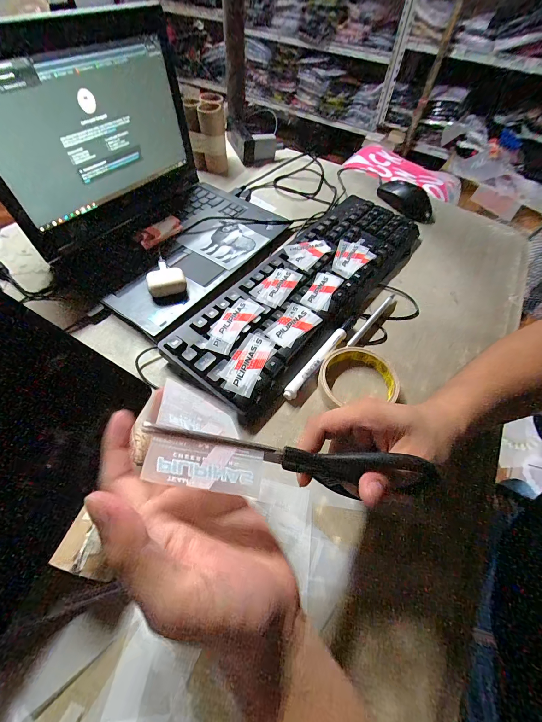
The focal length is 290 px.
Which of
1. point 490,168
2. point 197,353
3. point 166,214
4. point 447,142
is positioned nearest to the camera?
point 197,353

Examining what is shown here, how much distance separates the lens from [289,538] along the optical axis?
0.826 feet

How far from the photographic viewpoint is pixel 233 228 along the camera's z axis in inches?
19.41

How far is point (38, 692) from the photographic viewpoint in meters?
0.190

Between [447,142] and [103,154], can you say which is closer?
[103,154]

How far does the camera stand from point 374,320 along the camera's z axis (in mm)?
401

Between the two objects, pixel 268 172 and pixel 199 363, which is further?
pixel 268 172

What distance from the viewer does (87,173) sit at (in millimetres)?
420

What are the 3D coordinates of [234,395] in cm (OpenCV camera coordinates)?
(-3.7, 3.6, 30.3)

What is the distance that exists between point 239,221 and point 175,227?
0.107 m

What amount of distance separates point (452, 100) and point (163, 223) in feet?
8.279

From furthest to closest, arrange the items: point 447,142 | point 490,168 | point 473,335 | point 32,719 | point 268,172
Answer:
point 447,142
point 490,168
point 268,172
point 473,335
point 32,719

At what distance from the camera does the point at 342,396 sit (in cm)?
33.5

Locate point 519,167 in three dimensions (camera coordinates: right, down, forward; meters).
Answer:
(1.377, -1.076, 1.624)

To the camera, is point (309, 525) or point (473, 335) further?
point (473, 335)

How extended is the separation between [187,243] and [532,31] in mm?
2243

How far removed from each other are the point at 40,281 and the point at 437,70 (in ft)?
8.590

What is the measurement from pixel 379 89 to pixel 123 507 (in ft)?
9.661

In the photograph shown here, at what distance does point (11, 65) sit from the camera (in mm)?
317

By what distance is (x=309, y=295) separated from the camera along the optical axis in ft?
1.255

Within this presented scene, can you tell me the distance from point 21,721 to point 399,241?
2.055ft

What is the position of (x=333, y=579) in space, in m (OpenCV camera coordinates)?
(0.051, 0.177, 0.238)

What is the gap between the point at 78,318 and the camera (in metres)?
0.379
